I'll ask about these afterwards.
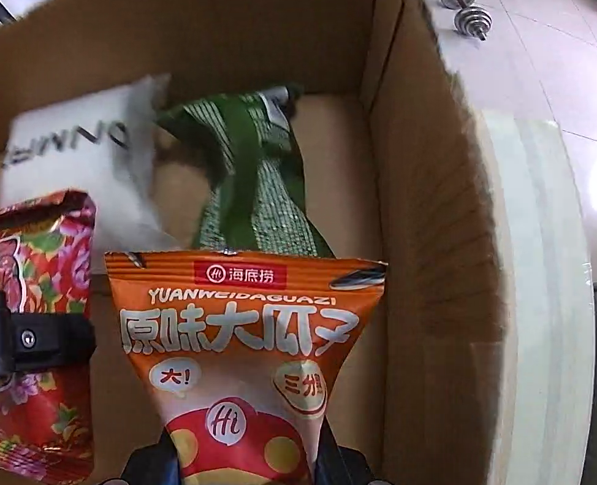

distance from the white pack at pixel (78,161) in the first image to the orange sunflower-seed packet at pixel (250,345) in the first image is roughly 13.8cm
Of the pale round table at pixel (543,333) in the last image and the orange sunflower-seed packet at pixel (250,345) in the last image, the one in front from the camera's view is the orange sunflower-seed packet.
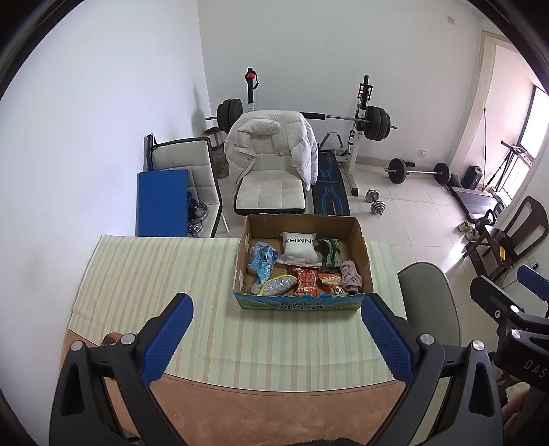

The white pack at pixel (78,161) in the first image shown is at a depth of 16.0cm.
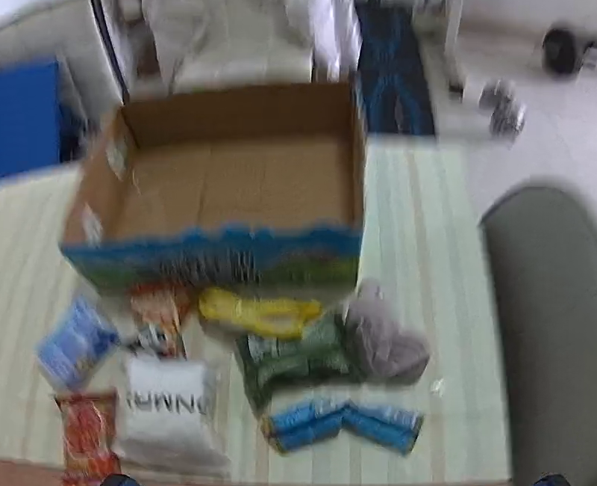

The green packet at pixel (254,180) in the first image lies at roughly 16.9cm from the camera.
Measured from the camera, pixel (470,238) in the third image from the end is 10.5cm away.
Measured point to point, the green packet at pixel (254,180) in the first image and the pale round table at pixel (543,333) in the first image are 19.9cm apart.
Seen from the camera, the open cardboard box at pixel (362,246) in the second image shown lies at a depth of 55.2cm.
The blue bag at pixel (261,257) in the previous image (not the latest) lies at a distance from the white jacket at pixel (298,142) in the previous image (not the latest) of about 94.2cm.
